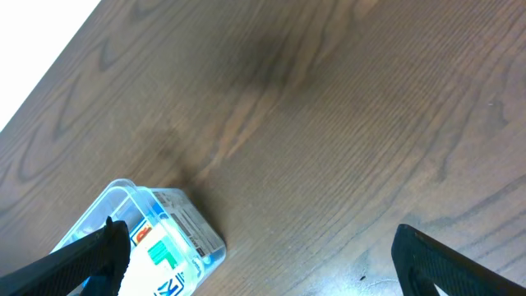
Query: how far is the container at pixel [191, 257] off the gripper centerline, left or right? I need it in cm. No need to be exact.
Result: 7 left
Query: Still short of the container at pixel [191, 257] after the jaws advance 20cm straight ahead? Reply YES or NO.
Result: NO.
